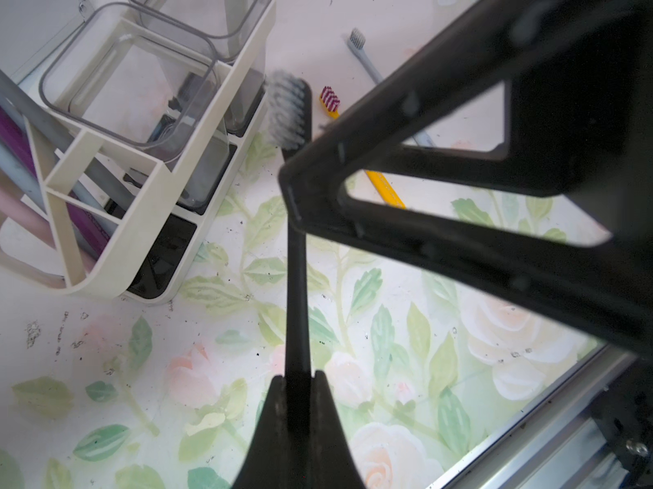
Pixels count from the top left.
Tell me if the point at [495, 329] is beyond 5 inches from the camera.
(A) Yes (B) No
A
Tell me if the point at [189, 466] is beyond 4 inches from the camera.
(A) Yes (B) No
A
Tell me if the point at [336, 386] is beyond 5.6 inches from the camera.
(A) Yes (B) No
A
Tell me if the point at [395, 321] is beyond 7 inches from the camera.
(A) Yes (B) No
A
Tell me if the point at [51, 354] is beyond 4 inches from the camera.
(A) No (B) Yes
B
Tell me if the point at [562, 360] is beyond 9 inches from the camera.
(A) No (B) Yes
B
